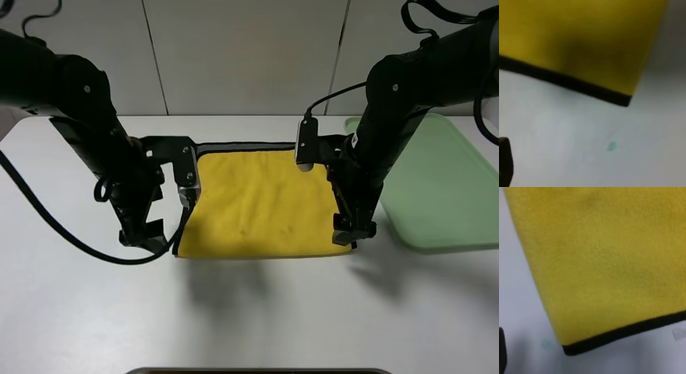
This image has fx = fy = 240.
[request] Report the point-to-point distance between point 527,362 and the towel at 632,329.
[reply] That's roughly 3.5 inches.
[request] Which one is more in the foreground, point 523,331 or point 622,194?
[reply] Pretty sure it's point 622,194.
[request] Tell me how far into the scene the towel at 632,329 sits, measured from the camera.
[reply] Roughly 7.5 inches from the viewpoint.
[request] 20 inches — is point 592,347 closer than that to the camera? Answer yes or no.
[reply] Yes.
